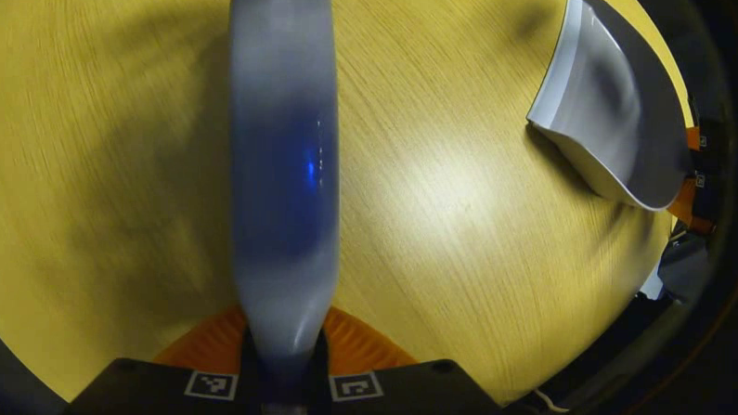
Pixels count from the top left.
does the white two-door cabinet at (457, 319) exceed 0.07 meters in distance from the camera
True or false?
white two-door cabinet not visible
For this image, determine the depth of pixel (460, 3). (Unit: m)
0.132
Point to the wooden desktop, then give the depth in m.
(83, 131), 0.093 meters
